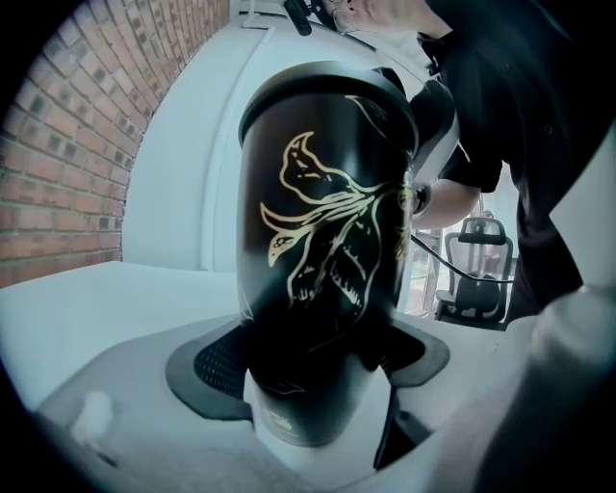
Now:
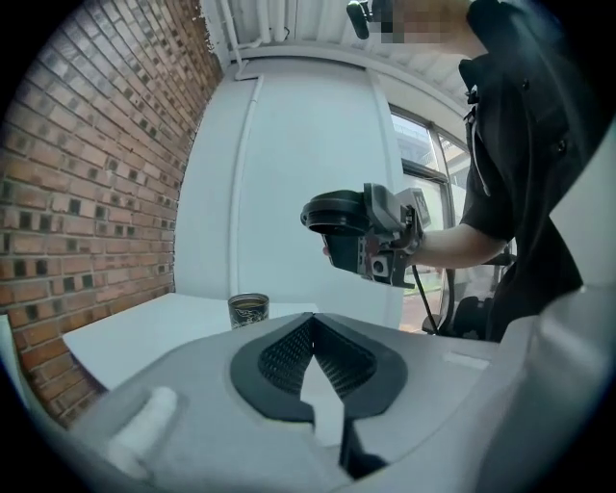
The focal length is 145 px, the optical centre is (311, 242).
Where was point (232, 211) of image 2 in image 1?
[216, 145]
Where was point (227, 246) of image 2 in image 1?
[202, 193]
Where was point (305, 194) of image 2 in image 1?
hidden
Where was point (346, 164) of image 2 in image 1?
hidden
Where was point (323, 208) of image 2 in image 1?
moved
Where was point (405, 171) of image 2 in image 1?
hidden
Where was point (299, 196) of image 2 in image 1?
hidden
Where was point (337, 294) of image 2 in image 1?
hidden
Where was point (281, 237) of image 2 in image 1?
hidden
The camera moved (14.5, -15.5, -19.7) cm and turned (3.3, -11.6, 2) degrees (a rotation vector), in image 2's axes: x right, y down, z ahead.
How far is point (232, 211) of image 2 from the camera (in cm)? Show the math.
Same point in image 1: (216, 145)
Lens distortion: too large to triangulate
Estimated depth ≈ 69.6 cm
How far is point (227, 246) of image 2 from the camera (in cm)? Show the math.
Same point in image 1: (202, 193)
Lens distortion: too large to triangulate
Estimated depth ≈ 69.7 cm
